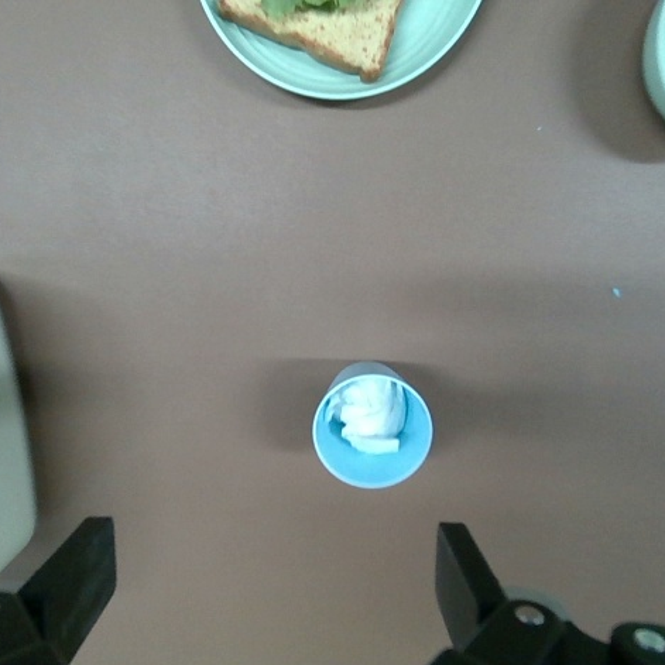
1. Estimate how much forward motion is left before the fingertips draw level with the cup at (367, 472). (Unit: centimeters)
21.0
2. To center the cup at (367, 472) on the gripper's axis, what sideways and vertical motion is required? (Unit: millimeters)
49 to the right; 44 down
